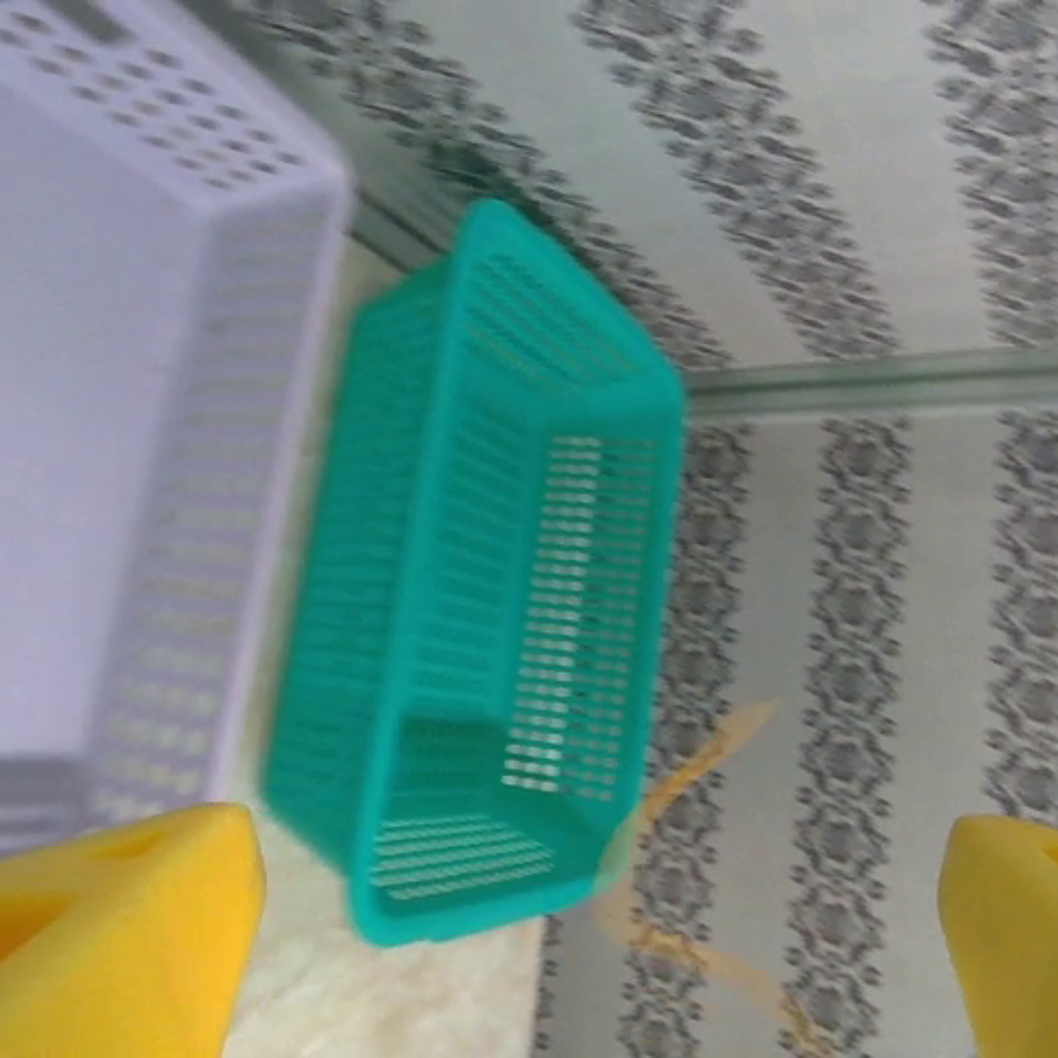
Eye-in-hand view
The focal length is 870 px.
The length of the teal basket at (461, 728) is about 35.3 cm.
